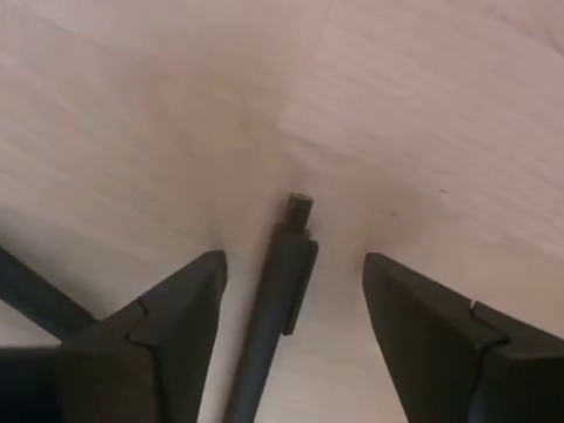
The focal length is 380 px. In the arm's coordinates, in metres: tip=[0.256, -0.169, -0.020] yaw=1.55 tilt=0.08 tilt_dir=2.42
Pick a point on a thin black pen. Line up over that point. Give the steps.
Thin black pen: at (277, 288)
Where the gripper would land: (297, 274)
Offset right in the image ≈ -0.007 m
Offset up in the image ≈ 0.000 m
Image right, in the arm's axes = (cos(yaw), sin(yaw)) = (cos(1.55), sin(1.55)) = (0.021, 1.000)
Image up, in the arm's axes = (-sin(yaw), cos(yaw)) = (-1.000, 0.021)
Move = offset right * image right + offset up * image up = -0.007 * (0.021, 1.000) + 0.000 * (-1.000, 0.021) = (0.000, -0.007) m
New position = tip + move = (0.256, -0.169) + (0.000, -0.007) = (0.256, -0.176) m
Length of the move = sqrt(0.000^2 + (-0.007)^2) = 0.007 m
Already lined up (within 0.02 m)? 0.007 < 0.02, so yes
